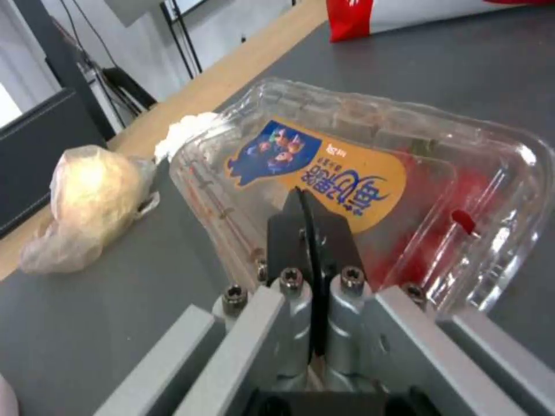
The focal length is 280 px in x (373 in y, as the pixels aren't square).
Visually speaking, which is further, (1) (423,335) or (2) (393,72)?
(2) (393,72)

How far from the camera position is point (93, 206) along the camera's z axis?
23.9 cm

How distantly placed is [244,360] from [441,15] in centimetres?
31.4

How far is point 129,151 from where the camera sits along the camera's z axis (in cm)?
43.8

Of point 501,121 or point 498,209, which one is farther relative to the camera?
point 501,121

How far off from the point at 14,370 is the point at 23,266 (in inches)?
3.05

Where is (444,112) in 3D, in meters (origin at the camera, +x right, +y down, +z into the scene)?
(0.114, -0.050, 0.190)

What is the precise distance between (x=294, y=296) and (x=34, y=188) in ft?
1.661

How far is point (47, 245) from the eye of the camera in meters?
0.239

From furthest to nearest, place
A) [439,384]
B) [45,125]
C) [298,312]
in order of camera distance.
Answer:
[45,125]
[298,312]
[439,384]

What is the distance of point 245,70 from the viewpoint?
47.3 cm

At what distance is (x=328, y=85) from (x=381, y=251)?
7.40 inches

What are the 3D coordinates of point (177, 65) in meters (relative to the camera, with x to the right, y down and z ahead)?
(-1.066, -1.166, 2.995)

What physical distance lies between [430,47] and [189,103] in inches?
14.52

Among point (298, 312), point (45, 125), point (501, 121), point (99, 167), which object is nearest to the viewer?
point (298, 312)

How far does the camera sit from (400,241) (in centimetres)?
14.4

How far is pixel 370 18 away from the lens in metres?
0.318

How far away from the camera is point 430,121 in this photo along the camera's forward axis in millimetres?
198

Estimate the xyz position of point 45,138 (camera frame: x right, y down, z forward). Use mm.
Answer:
(-348, -81, 419)

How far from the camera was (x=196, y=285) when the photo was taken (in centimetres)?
17.6

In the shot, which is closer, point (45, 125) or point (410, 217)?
point (410, 217)

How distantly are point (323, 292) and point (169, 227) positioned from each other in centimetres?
17.2

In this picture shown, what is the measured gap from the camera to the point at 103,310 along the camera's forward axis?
0.642 ft
